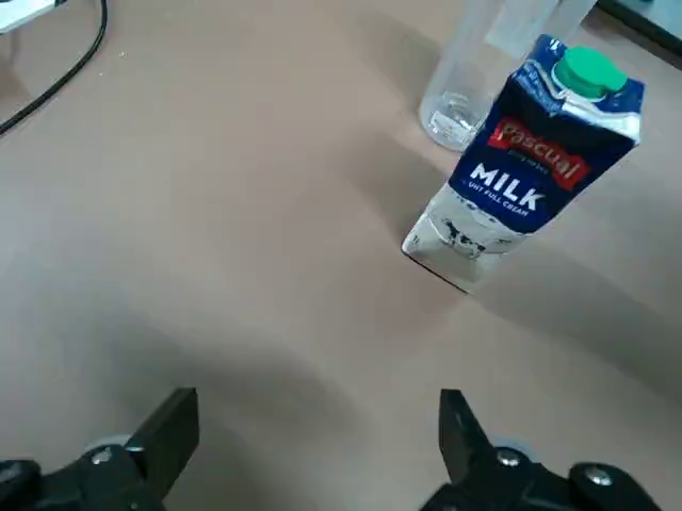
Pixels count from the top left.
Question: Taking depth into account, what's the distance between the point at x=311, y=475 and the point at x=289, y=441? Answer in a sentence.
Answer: A straight line from the point at x=311, y=475 to the point at x=289, y=441 would be 2.8 centimeters long.

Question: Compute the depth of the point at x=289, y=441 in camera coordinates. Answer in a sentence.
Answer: The point at x=289, y=441 appears at a camera distance of 30.2 centimeters.

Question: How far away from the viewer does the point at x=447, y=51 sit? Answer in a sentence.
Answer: Seen from the camera, the point at x=447, y=51 lies at a depth of 38.3 centimeters.

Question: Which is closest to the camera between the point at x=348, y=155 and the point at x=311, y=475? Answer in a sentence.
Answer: Depth-wise, of the point at x=348, y=155 and the point at x=311, y=475, the nearer is the point at x=311, y=475.

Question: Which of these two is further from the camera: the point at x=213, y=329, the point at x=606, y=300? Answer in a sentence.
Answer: Of the point at x=213, y=329 and the point at x=606, y=300, the more remote from the camera is the point at x=606, y=300.

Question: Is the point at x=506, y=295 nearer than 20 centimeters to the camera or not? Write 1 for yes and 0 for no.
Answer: 0

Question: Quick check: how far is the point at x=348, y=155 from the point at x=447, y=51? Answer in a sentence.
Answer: The 3D distance between the point at x=348, y=155 and the point at x=447, y=51 comes to 13.2 centimeters.

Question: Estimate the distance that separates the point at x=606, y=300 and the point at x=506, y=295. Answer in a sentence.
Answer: The segment joining the point at x=606, y=300 and the point at x=506, y=295 has a length of 10.6 centimeters.

